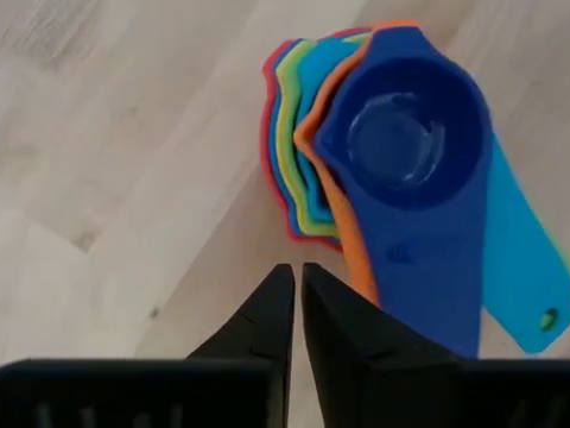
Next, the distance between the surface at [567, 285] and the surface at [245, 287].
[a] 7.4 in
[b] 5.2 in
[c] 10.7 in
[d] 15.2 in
[b]
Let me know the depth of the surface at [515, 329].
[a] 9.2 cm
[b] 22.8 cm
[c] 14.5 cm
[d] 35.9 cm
[c]
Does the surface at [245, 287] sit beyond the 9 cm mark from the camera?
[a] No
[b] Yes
[b]
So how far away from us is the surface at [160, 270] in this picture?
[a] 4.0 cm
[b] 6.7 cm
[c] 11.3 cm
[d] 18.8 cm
[d]
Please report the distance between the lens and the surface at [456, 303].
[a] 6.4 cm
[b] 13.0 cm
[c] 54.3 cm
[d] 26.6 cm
[b]
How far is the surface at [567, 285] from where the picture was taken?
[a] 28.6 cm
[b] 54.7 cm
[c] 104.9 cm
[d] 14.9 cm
[d]
